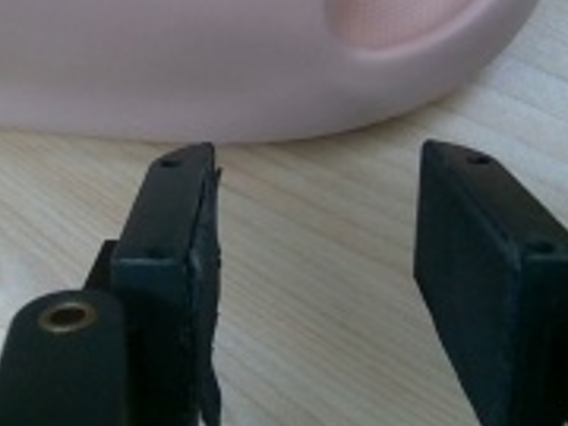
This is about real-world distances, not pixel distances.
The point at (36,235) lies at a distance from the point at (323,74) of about 0.096 m.
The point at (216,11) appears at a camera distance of 0.150 m.
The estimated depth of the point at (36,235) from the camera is 0.197 m.
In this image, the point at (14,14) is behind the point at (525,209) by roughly 0.059 m.
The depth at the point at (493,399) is 0.083 m.
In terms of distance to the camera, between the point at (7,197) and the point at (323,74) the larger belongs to the point at (7,197).
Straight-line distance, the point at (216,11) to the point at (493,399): 0.103 m.
